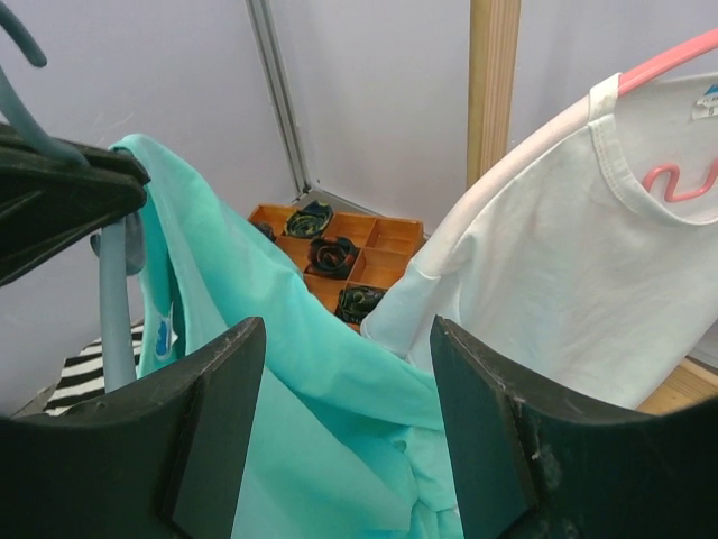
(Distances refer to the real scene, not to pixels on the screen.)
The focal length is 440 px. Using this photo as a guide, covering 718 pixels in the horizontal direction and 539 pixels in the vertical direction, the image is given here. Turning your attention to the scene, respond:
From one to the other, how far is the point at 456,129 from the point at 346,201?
1.166ft

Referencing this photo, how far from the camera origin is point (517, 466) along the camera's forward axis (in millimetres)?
72

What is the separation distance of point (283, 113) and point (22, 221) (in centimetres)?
79.5

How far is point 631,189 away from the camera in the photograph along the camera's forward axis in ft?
0.884

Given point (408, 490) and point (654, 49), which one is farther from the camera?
point (654, 49)

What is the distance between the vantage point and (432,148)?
0.734m

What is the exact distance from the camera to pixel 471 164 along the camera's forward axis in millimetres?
442

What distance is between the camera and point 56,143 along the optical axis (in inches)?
6.49

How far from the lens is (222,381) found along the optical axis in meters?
0.103

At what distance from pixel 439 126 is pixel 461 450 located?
659mm

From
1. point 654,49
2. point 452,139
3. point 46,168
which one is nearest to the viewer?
point 46,168

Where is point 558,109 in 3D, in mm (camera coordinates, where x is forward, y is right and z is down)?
(559, 262, -211)

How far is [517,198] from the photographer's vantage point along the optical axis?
0.854ft

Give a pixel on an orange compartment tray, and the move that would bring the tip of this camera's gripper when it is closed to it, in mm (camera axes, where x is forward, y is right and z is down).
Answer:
(385, 265), offset (642, 60, -34)

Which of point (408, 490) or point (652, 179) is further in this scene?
point (408, 490)

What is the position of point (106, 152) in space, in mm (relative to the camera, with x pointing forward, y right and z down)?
(188, -106, -53)

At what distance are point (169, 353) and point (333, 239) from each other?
0.565m

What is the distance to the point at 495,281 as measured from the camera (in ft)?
1.004
